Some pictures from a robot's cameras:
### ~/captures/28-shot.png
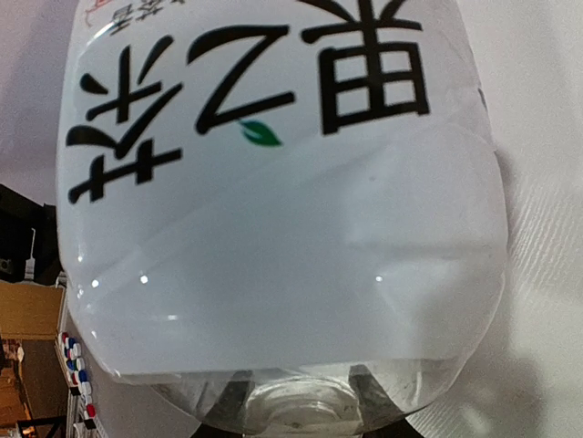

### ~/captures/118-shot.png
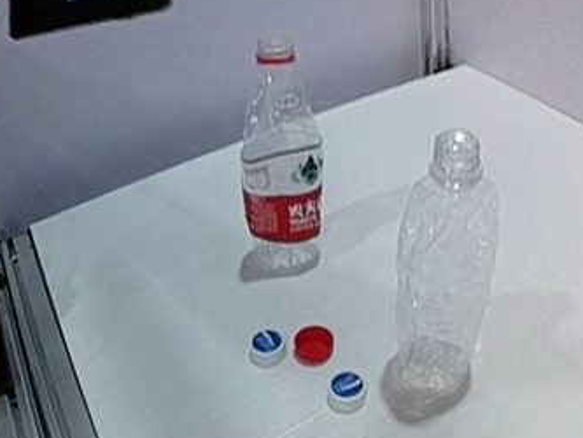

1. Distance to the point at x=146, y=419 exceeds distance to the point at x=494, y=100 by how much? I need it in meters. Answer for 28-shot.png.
Approximately 0.225 m.
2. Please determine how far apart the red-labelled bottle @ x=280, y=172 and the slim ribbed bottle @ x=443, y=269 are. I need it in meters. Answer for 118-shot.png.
About 0.189 m apart.
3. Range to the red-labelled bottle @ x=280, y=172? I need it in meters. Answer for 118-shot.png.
Somewhere near 0.525 m.
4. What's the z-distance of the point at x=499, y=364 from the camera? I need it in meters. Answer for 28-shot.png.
Roughly 0.189 m from the viewpoint.
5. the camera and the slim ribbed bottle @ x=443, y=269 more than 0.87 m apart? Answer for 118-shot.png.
no
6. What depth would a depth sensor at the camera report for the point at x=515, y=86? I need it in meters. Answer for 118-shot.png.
0.825 m.
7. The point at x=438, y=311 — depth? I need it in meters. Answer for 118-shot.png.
About 0.406 m.
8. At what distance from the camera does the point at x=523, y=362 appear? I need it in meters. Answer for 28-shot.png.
Estimated at 0.178 m.
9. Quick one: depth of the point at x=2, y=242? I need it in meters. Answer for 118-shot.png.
It's about 0.683 m away.
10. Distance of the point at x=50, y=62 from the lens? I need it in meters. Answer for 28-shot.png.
0.487 m from the camera.
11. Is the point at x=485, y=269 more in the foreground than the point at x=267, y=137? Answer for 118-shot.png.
yes
